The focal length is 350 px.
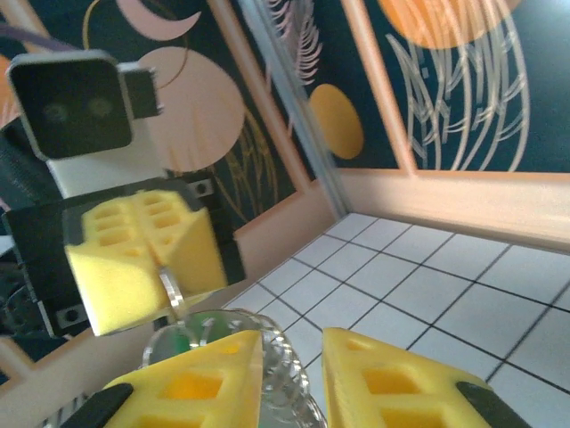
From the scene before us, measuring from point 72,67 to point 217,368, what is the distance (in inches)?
5.62

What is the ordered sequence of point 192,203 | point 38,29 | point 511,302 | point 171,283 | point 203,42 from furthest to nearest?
point 203,42 → point 38,29 → point 511,302 → point 192,203 → point 171,283

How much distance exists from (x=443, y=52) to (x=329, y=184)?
0.448m

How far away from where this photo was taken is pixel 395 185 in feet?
2.436

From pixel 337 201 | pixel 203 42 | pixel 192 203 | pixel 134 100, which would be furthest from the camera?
pixel 337 201

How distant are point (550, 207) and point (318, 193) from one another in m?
0.515

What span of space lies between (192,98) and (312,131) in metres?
0.290

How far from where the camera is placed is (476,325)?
45.0cm

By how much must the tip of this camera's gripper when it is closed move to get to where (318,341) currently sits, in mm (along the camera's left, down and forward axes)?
(-51, 161, 459)

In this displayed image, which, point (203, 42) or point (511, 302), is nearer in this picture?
point (511, 302)

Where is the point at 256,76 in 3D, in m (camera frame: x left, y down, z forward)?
(0.066, -0.323, 0.802)

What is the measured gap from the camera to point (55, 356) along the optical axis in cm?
68.1

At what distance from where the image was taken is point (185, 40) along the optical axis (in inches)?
28.43

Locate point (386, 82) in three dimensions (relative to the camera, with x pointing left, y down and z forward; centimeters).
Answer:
(-17.8, -23.7, 61.5)

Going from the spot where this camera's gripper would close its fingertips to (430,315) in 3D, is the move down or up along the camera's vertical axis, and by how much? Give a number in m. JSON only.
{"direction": "down", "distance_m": 0.104}

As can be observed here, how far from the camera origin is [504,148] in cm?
50.5

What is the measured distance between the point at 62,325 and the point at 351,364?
15.7 centimetres

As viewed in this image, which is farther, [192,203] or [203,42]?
[203,42]

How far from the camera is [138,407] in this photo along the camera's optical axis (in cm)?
5.8

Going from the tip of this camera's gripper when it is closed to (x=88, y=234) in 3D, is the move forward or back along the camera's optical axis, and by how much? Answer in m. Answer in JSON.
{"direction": "forward", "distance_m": 0.036}

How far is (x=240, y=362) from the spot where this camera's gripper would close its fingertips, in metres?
0.025

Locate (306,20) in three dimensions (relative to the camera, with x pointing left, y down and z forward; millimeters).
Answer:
(-44, -388, 690)

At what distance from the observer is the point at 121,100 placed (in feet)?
0.534

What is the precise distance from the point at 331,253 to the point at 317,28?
45.5cm

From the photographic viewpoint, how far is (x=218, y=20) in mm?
746

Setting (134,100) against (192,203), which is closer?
(192,203)

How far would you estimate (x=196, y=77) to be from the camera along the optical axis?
0.743 meters
